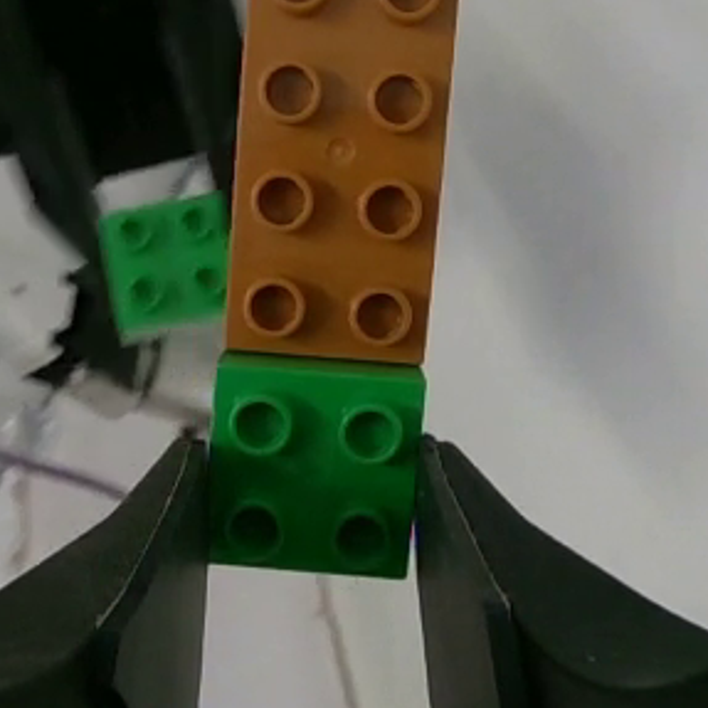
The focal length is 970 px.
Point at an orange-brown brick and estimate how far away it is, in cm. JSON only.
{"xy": [351, 30], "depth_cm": 13.9}
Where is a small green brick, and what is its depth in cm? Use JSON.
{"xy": [164, 247], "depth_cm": 24.0}
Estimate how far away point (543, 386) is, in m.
0.487
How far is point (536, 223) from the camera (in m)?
0.528
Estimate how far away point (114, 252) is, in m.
0.239
